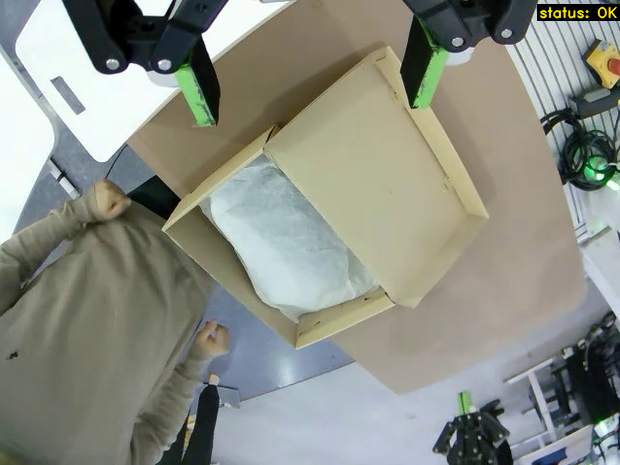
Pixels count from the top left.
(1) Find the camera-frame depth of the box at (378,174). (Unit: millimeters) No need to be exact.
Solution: 491
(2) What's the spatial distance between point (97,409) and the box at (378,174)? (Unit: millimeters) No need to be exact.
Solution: 546
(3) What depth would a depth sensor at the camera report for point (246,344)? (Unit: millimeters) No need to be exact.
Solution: 2282
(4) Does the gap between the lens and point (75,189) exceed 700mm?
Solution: yes
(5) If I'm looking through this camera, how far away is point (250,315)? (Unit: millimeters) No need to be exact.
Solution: 2106
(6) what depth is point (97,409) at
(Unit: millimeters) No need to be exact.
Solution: 408
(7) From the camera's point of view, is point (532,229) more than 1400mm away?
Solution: no
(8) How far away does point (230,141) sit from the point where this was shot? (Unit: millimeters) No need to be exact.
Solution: 541
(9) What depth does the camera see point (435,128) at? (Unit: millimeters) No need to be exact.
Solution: 480
